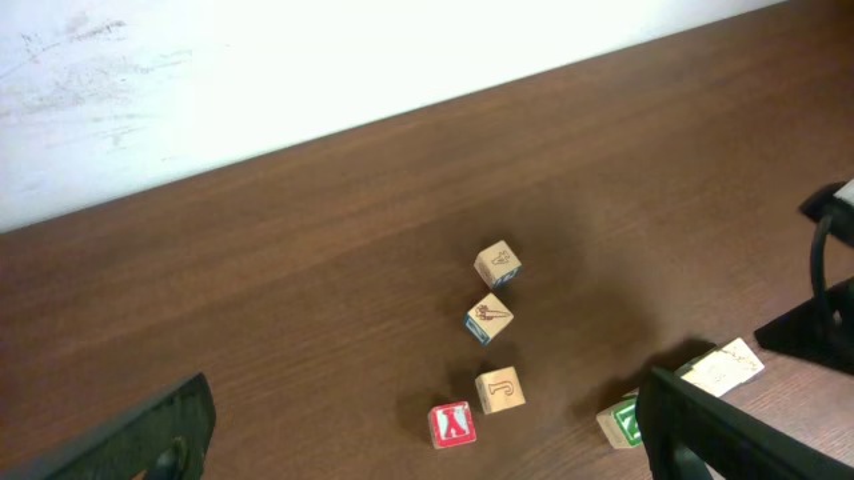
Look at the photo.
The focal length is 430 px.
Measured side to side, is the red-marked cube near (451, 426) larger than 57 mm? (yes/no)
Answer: no
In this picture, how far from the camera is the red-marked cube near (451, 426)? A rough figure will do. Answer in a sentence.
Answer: The estimated depth of the red-marked cube near (451, 426) from the camera is 339 mm.
